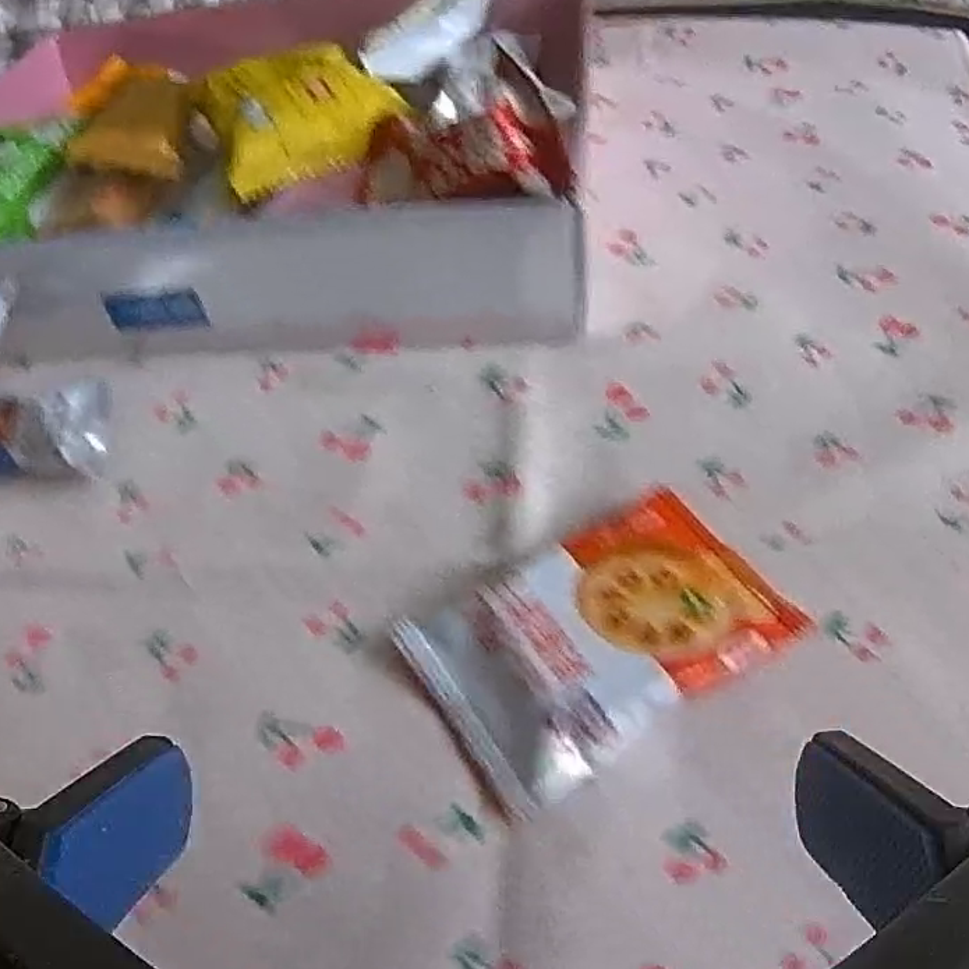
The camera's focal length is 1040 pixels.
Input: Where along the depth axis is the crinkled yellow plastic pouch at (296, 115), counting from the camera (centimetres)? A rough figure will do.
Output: 31 centimetres
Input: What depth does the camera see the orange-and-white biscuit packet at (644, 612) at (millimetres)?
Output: 210 millimetres
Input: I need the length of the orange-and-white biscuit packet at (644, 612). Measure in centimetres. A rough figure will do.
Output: 7 centimetres
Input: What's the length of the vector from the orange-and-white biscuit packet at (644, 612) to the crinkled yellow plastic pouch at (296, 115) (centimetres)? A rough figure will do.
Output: 20 centimetres
